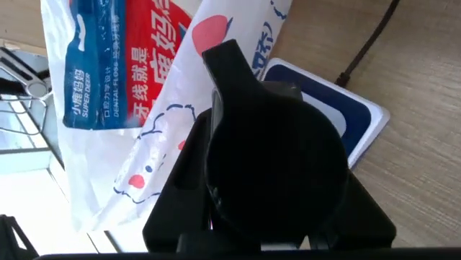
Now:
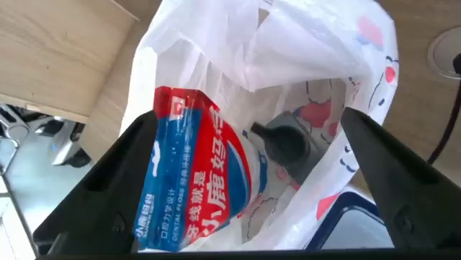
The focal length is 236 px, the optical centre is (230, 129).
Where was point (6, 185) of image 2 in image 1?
[45, 140]
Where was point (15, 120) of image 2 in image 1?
[31, 78]
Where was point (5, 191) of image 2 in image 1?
[45, 145]
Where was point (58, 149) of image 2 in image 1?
hidden
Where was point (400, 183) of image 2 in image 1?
on the gripper
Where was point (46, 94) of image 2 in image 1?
[20, 30]
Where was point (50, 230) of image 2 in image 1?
on the gripper
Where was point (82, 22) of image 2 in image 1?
out of view
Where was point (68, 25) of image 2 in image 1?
out of view
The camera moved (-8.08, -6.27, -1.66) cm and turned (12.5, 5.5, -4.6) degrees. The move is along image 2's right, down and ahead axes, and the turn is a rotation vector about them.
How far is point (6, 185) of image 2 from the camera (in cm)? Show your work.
Same point in image 1: (45, 140)
Lens distortion: small
With the camera's turn undone = (45, 140) rotated by (-12.5, -5.5, 4.6) degrees = (-4, 178)
Disparity in x = -4 − 6 = -10 px
Pixels from centre = -4 − 230 = -234 px
Depth = (focal length × move right − pixels from centre × move ahead) / disparity = (236 × (-8.08) − (-234) × (-1.66)) / (-10) = (-1906.88 − 388.44) / (-10) = -2295.32 / (-10) = 229.5 cm
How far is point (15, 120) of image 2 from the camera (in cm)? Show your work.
Same point in image 1: (31, 78)
Lens distortion: small
With the camera's turn undone = (31, 78) rotated by (-12.5, -5.5, 4.6) degrees = (-1, 111)
Disparity in x = -1 − 15 = -16 px
Pixels from centre = -1 − 230 = -231 px
Depth = (focal length × move right − pixels from centre × move ahead) / disparity = (236 × (-8.08) − (-231) × (-1.66)) / (-16) = (-1906.88 − 383.46) / (-16) = -2290.34 / (-16) = 143.1 cm
